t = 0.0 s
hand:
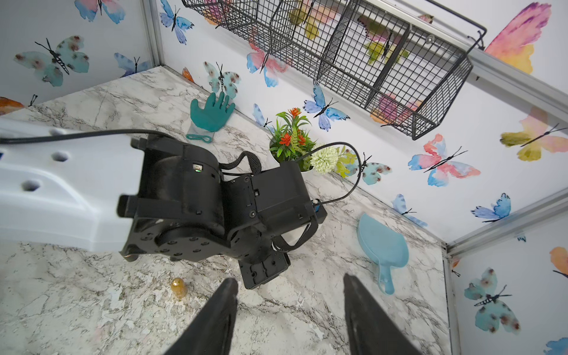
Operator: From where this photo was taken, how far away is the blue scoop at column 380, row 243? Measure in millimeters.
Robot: 532 mm, roughly.
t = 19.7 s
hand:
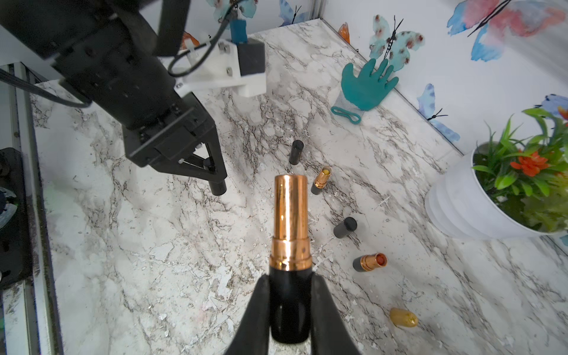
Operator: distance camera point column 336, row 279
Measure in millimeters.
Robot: I'd say 291 mm.
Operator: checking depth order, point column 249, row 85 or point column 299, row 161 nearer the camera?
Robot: Point column 249, row 85, I think.
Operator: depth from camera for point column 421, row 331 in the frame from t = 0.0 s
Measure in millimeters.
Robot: Approximately 436 mm.
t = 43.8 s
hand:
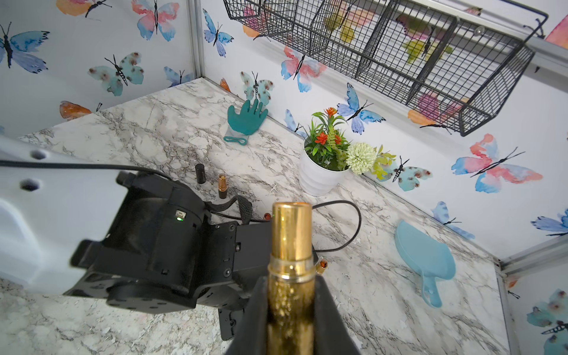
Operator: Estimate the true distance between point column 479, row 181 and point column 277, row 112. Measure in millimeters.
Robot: About 608 mm apart.
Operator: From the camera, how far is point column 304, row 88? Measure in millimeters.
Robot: The camera is 626 mm from point column 304, row 88.
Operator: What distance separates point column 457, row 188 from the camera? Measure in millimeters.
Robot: 536 mm or so.
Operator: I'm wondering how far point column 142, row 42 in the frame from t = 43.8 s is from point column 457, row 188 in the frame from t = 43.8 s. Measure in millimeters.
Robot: They're about 1000 mm apart.
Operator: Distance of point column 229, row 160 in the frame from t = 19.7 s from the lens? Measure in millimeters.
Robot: Around 354 mm.
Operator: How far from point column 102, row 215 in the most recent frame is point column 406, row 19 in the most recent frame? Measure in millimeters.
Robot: I get 576 mm.
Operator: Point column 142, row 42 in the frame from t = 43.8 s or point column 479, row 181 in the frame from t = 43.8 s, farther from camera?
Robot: I think point column 142, row 42 in the frame from t = 43.8 s.
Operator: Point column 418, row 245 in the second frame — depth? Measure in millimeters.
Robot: The camera is 329 mm from point column 418, row 245 in the second frame.
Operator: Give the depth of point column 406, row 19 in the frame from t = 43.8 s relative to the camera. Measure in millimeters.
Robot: I'd say 419 mm.
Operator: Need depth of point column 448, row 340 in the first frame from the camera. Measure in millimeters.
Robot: About 440 mm from the camera.
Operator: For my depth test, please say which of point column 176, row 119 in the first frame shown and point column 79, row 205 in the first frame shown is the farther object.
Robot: Point column 176, row 119 in the first frame shown is the farther one.
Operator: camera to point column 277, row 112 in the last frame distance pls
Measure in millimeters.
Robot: About 723 mm.
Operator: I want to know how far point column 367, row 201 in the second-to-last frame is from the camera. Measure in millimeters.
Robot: Its depth is about 353 mm.
